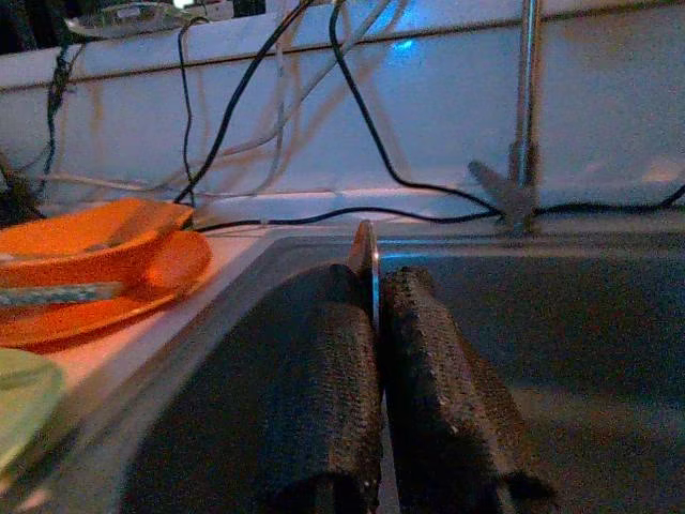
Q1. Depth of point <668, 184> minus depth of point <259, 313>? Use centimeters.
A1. 5.5 cm

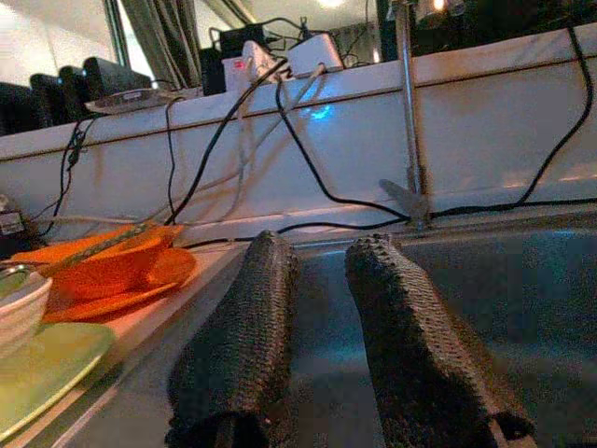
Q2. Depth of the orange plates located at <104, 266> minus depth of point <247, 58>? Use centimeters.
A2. -17.2 cm

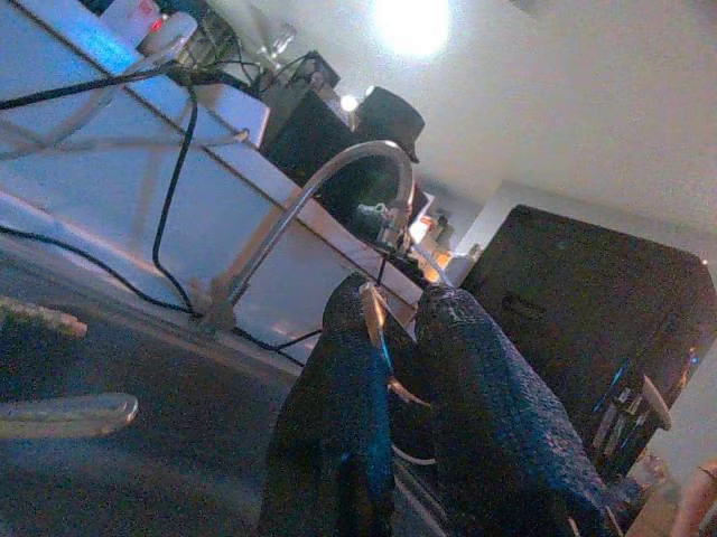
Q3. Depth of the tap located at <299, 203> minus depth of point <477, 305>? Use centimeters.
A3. 48.4 cm

